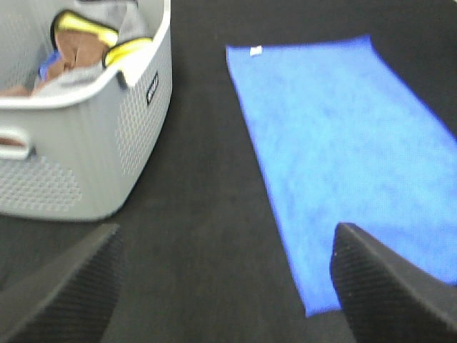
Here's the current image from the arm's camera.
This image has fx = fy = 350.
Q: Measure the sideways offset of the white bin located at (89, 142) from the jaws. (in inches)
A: left 5.3 in
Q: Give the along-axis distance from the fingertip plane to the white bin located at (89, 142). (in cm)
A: 23.9 cm
